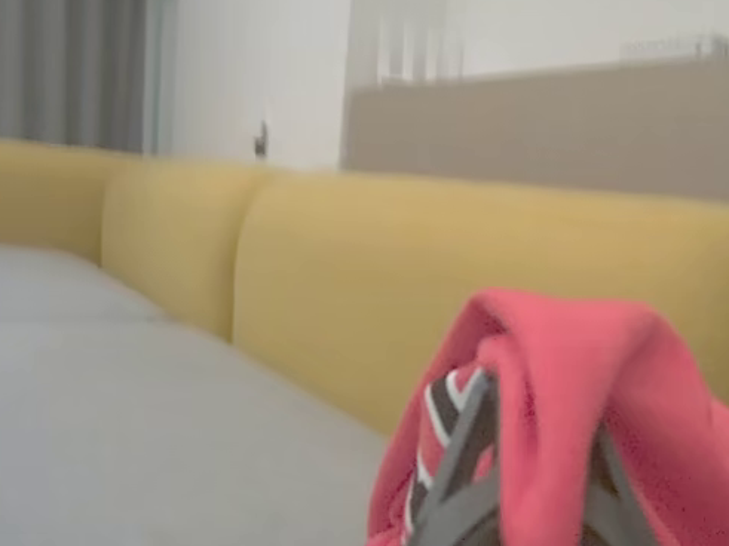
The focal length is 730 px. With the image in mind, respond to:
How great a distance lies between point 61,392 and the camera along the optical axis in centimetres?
95.4

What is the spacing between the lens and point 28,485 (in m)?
0.69

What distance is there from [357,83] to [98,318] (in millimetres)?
851

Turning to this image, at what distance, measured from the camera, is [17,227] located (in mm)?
2552

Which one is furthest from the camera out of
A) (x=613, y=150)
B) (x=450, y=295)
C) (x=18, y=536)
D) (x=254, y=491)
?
(x=613, y=150)

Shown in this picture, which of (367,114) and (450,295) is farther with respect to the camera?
(367,114)

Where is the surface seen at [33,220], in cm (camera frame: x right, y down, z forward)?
(-102.4, -15.9, 257.2)

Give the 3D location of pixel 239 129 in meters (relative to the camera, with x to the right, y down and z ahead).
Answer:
(-0.386, -0.461, 2.536)

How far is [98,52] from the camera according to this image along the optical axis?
3499 mm

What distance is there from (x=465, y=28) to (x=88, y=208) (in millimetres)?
1413

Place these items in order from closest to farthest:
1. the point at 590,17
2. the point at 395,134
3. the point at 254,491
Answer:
the point at 254,491 → the point at 590,17 → the point at 395,134

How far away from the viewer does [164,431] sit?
836 millimetres

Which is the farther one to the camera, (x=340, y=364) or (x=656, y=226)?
(x=340, y=364)

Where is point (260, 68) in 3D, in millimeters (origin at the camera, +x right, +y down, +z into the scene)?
(-301, -622, 2391)

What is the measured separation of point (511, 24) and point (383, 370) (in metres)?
1.08

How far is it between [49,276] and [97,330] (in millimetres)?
618

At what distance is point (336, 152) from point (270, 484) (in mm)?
1336

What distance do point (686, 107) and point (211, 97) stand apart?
209.4cm

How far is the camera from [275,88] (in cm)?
229.1

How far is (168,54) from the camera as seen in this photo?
324.3cm

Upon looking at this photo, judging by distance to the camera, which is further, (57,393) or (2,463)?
(57,393)

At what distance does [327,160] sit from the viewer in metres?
1.99

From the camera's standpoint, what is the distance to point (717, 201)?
91.8 cm
